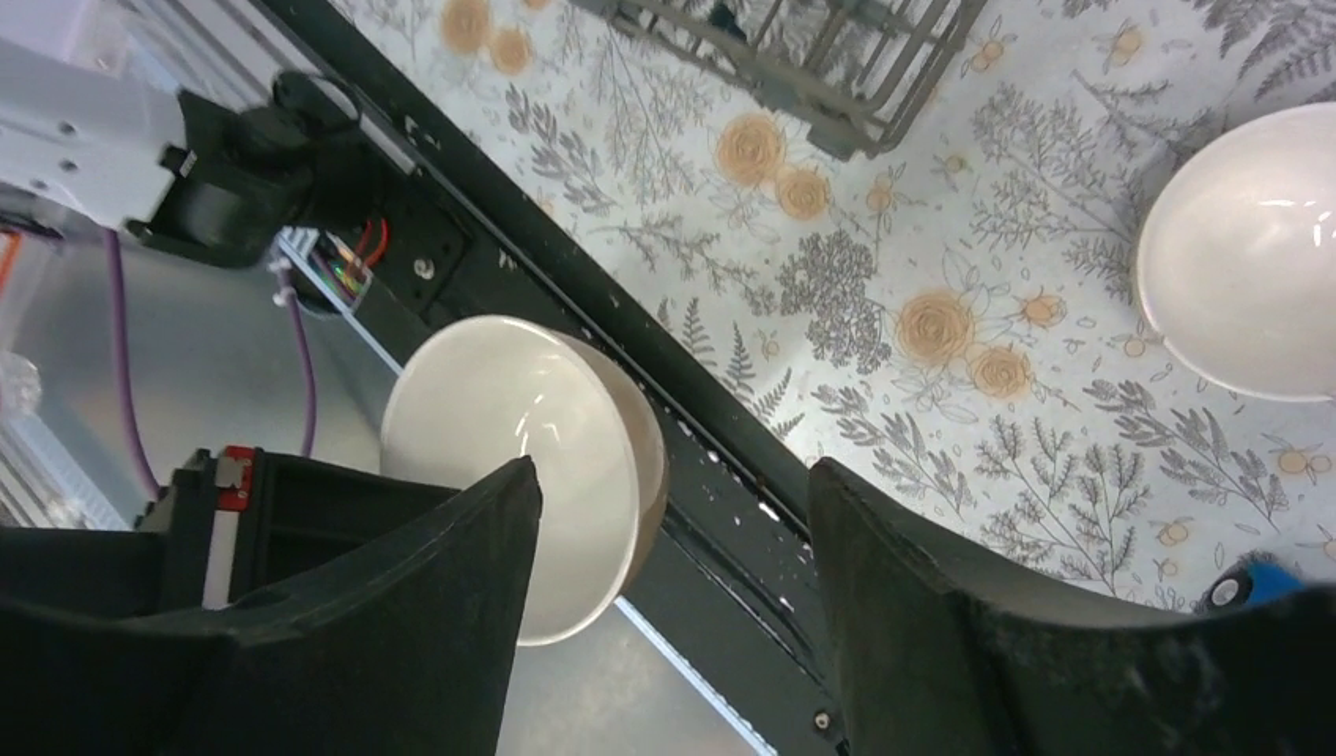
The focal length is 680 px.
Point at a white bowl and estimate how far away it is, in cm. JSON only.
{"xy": [1235, 252], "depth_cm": 32.1}
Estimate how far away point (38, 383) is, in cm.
65.4
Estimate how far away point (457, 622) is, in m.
0.095
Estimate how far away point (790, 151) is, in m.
0.389
